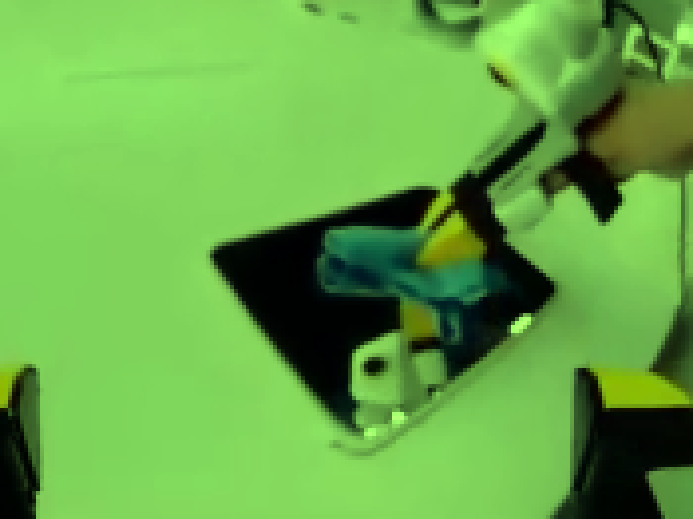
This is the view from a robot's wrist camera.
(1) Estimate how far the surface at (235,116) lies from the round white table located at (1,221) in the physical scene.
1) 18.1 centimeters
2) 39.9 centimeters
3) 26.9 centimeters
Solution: 3) 26.9 centimeters
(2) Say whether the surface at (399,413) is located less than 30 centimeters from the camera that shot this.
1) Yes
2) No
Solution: 1) Yes
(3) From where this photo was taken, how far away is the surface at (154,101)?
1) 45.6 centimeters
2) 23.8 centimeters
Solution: 1) 45.6 centimeters
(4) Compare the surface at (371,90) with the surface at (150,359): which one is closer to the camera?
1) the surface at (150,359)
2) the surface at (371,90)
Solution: 1) the surface at (150,359)
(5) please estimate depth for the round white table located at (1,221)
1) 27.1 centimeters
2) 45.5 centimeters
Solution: 1) 27.1 centimeters
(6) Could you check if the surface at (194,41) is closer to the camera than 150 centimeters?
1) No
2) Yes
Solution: 2) Yes
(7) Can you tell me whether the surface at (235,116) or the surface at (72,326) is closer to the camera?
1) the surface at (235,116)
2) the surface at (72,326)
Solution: 2) the surface at (72,326)
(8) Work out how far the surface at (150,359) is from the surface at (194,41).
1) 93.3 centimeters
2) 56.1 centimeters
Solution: 2) 56.1 centimeters
